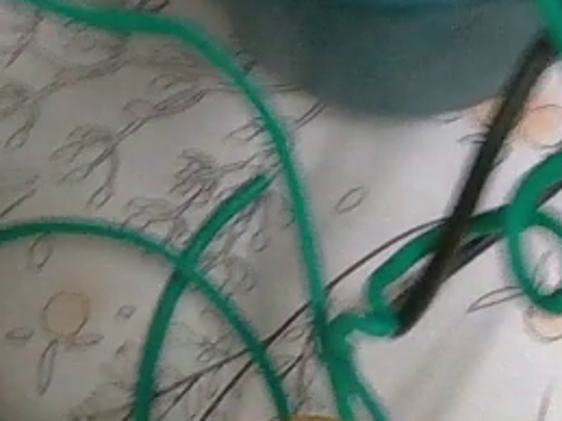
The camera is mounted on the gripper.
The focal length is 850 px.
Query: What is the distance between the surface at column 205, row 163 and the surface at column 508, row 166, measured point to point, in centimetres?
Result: 5.9
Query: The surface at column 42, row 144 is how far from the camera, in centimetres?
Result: 17.4
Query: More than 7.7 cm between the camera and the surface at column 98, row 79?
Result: yes
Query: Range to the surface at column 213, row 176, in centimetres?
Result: 16.7
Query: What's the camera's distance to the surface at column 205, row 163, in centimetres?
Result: 16.9
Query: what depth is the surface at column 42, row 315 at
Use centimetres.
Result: 16.2
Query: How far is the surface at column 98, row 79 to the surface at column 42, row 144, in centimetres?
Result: 1.8
